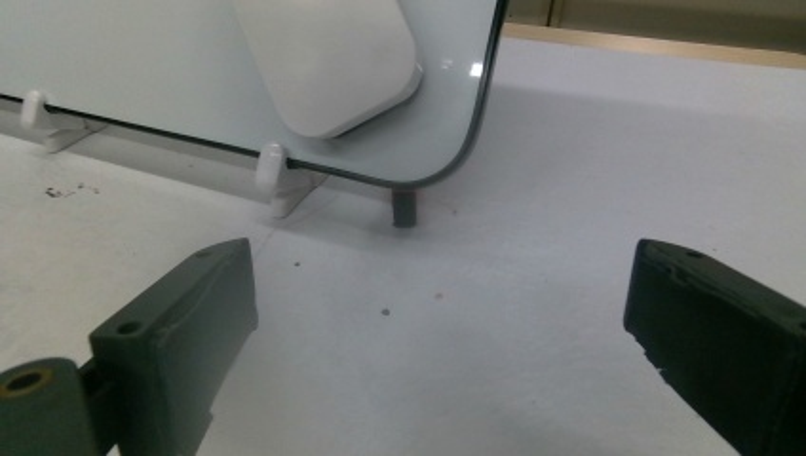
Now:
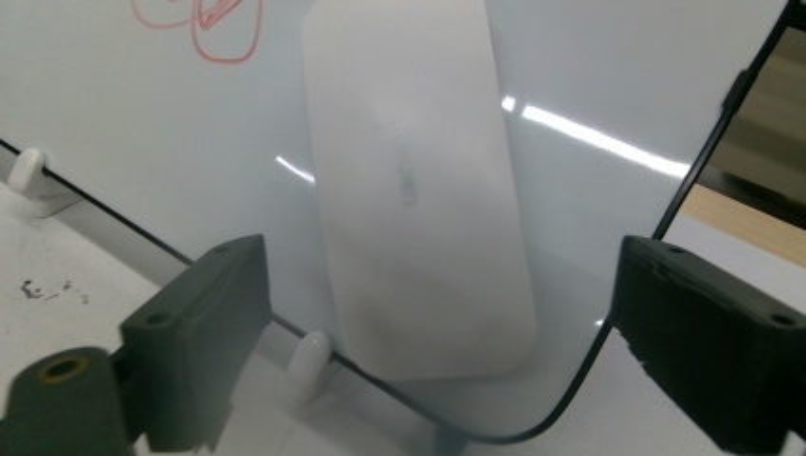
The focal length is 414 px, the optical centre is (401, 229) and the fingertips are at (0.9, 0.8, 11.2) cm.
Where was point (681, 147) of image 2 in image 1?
out of view
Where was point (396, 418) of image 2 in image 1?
[363, 212]
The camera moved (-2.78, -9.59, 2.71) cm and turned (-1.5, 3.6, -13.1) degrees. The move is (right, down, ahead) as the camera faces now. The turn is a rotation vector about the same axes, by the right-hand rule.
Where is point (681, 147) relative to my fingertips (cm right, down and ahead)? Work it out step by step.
Same point in image 1: out of view, so can't triangulate
Depth by eye ~ 12.9 cm
Right of the camera = (x - centre x) * depth / focal length = (681 - 401) * 12.9 / 414 = 8.7 cm
Down from the camera = (y - centre y) * depth / focal length = (147 - 229) * 12.9 / 414 = -2.6 cm
Offset = (right, down, depth) - fingertips = (8.7, -2.6, 12.9) - (0.9, 0.8, 11.2) = (7.8, -3.4, 1.7) cm
Between the fingers? no
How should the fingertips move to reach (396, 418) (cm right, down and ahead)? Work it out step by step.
Same point in image 1: (363, 212)
Lens distortion: small
Without the rotation = (363, 212) rotated by (1.5, -3.6, 13.1) degrees = (343, 190)
Shift in y = 190 - 418 = -228 px
Pixels from centre = 190 - 229 = -39 px
Depth = (focal length * move down - pixels from centre * move ahead) / shift = (414 * (-9.59) - (-39) * 2.71) / (-228) = (-3970.26 - (-105.69)) / (-228) = -3864.57 / (-228) = 16.9 cm
Right of the camera = (x - centre x) * depth / focal length = (396 - 401) * 16.9 / 414 = -0.2 cm
Down from the camera = (y - centre y) * depth / focal length = (418 - 229) * 16.9 / 414 = 7.7 cm
Offset = (right, down, depth) - fingertips = (-0.2, 7.7, 16.9) - (0.9, 0.8, 11.2) = (-1.1, 6.9, 5.7) cm
Between the fingers? no
